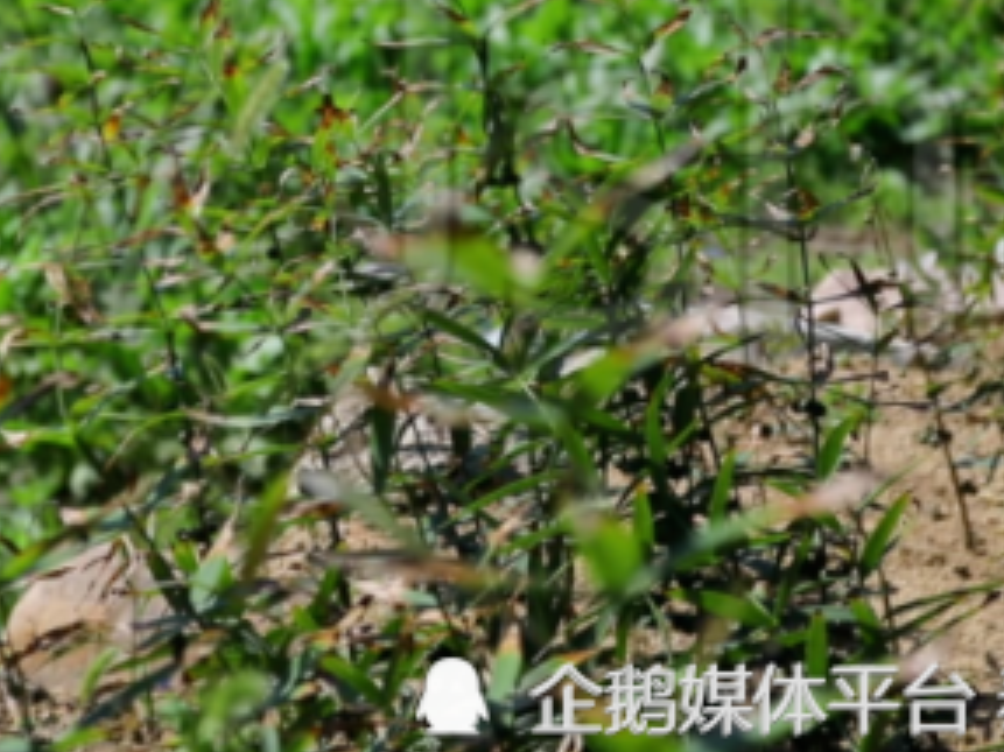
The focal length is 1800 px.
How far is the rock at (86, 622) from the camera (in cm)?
194.4
